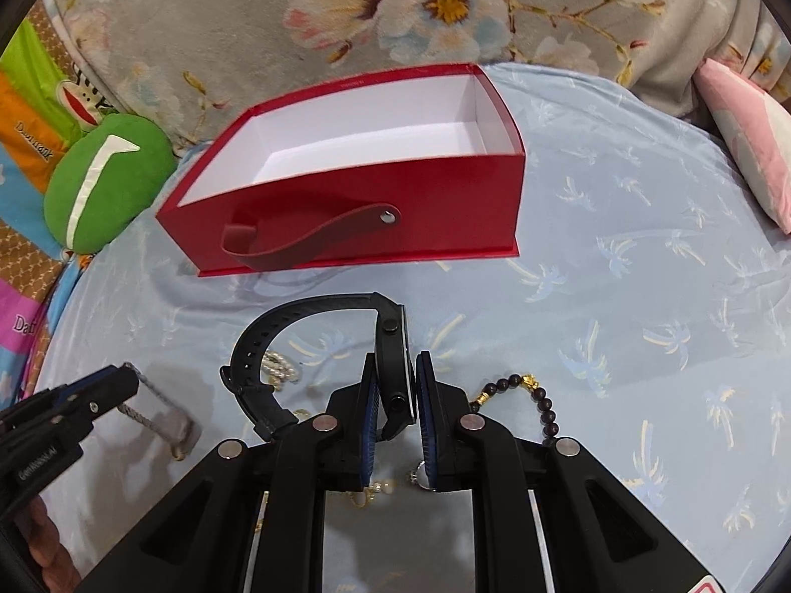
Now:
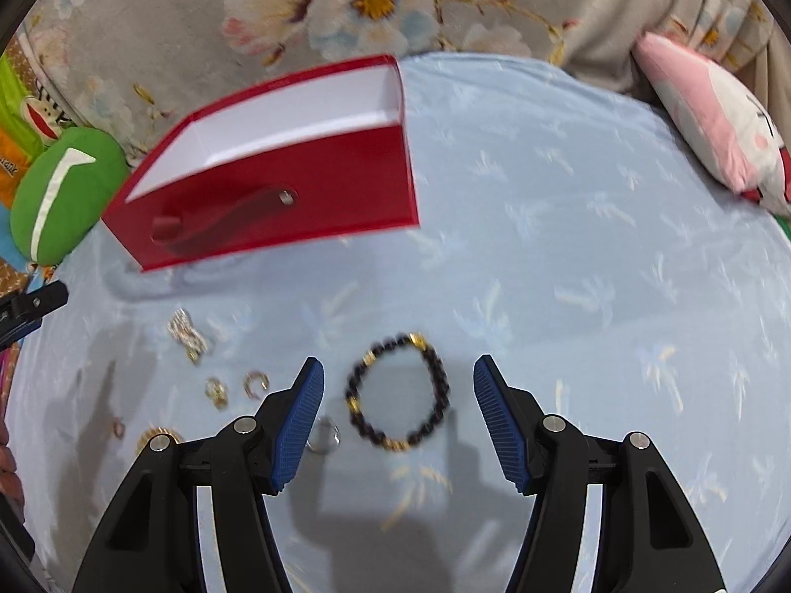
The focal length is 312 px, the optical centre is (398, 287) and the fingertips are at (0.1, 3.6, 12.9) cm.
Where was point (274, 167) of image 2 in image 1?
[374, 183]
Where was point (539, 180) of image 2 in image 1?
[620, 211]
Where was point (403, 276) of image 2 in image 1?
[508, 309]
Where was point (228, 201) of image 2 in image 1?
[314, 214]
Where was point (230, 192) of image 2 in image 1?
[317, 204]
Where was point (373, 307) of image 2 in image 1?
[481, 342]
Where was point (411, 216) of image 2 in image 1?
[512, 245]
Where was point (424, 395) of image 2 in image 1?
[534, 434]
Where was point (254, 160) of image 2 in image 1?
[350, 173]
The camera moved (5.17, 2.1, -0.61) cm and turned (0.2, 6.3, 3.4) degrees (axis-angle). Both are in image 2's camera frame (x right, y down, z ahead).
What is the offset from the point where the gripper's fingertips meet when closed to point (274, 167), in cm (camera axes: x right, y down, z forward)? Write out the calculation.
In image 1: (374, 183)
Lens distortion: too large to triangulate
Estimated depth ≈ 20.0 cm
Right of the camera ≈ -9.0 cm
Down from the camera ≈ -8.7 cm
Offset = (right, down, depth) − fingertips = (-9.0, -8.7, 20.0) − (0.1, 3.6, 12.9) = (-9.1, -12.3, 7.1) cm
Between the fingers? no
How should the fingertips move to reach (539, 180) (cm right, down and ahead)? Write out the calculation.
In image 1: (620, 211)
Lens distortion: too large to triangulate
Estimated depth ≈ 27.6 cm
Right of the camera ≈ 14.1 cm
Down from the camera ≈ -10.8 cm
Offset = (right, down, depth) − fingertips = (14.1, -10.8, 27.6) − (0.1, 3.6, 12.9) = (14.0, -14.4, 14.7) cm
Between the fingers? no
